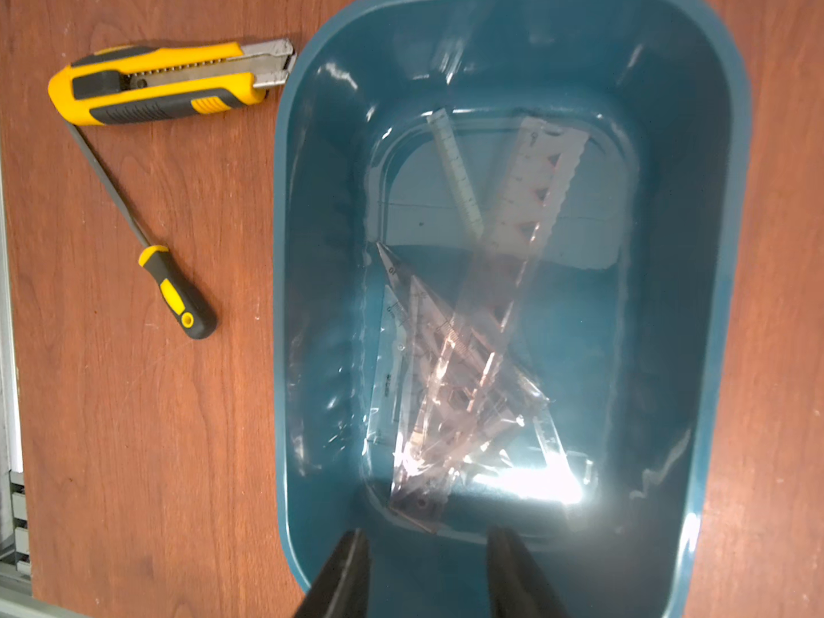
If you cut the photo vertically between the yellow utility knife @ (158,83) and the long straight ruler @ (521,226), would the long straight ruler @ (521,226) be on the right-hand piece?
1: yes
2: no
1
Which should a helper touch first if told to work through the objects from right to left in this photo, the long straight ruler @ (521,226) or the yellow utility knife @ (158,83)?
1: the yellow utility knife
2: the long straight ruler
2
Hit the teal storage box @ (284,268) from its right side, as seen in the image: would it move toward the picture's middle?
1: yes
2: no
2
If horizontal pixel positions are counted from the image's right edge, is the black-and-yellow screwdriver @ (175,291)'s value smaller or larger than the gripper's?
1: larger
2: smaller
1
